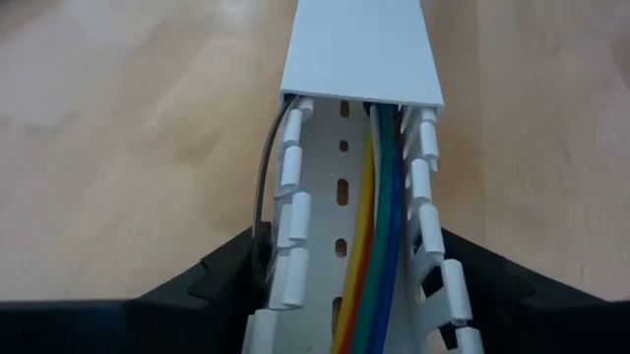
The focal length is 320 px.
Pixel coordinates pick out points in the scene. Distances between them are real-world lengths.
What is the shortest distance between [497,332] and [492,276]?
0.01 metres

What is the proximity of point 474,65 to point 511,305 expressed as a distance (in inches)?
7.62

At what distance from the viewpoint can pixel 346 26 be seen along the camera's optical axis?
0.13 meters

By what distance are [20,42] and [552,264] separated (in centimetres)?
33.7

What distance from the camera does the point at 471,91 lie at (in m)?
0.20

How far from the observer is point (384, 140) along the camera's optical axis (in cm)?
12.0

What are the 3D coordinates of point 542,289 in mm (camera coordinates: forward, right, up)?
(62, 44, -21)

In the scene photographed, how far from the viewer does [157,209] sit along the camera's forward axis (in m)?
0.14

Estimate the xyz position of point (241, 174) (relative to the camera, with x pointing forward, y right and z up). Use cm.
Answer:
(15.5, -3.7, 0.3)

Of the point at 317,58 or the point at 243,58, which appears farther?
the point at 243,58

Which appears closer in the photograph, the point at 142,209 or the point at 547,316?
the point at 547,316

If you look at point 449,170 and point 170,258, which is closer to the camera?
point 170,258

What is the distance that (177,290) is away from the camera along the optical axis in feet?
0.20

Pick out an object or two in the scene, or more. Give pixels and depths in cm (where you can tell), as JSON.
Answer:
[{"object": "thin dark strip", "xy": [262, 177]}, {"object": "white cover", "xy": [359, 49], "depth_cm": 12.0}]

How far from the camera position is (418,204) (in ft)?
0.32

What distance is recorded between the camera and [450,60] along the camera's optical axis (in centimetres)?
21.4

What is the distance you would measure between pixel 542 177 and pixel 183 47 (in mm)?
229

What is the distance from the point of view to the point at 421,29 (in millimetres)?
131
